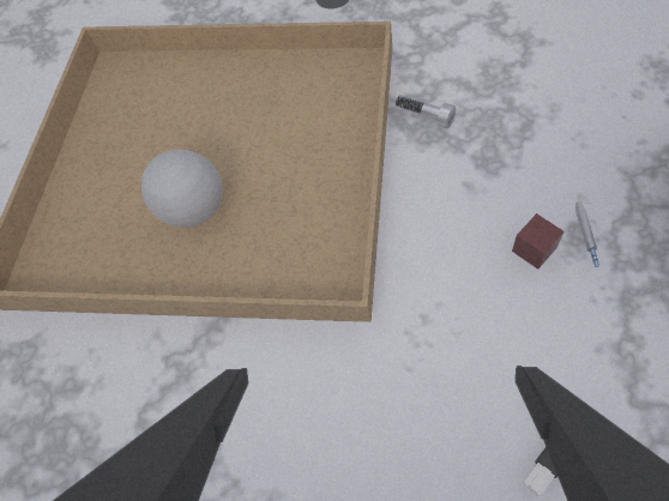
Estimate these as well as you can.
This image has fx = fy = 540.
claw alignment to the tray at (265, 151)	Left 9.5 centimetres / up 2.0 centimetres
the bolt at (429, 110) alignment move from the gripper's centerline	Right 4.0 centimetres / up 5.2 centimetres
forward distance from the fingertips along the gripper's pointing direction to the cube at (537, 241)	23.3 centimetres
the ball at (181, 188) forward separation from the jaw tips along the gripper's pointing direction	25.2 centimetres
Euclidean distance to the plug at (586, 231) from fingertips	29.6 centimetres
